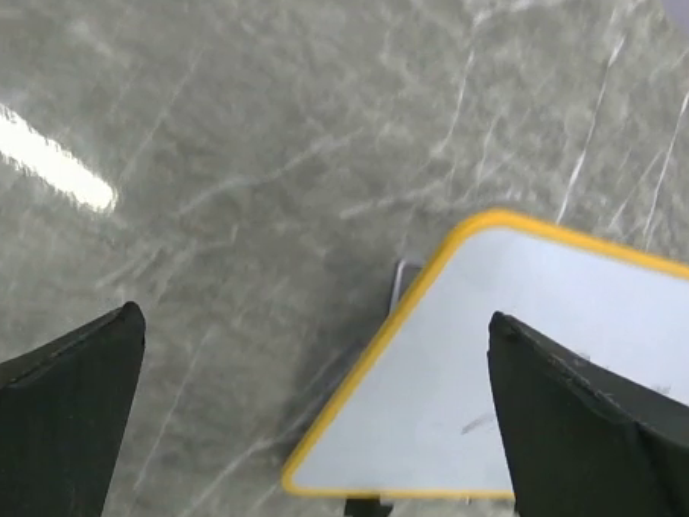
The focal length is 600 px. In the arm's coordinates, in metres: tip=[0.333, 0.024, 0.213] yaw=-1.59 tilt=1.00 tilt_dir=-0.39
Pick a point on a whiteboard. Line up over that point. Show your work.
Whiteboard: at (406, 431)
Spot straight below the gripper: (150, 290)
Error right in the image ≈ 0.124 m
Error up in the image ≈ -0.077 m
Image right, in the arm's axes = (cos(yaw), sin(yaw)) = (cos(-1.59), sin(-1.59)) = (-0.019, -1.000)
Image up, in the arm's axes = (-sin(yaw), cos(yaw)) = (1.000, -0.019)
Move = error right × image right + error up × image up = 0.124 × (-0.019, -1.000) + (-0.077) × (1.000, -0.019) = (-0.079, -0.123) m
Target = tip + move = (0.333, 0.024) + (-0.079, -0.123) = (0.254, -0.099) m
Length of the move = √((-0.079)² + (-0.123)²) = 0.146 m
Already lined up (within 0.02 m)? 0.146 ≥ 0.02, so no
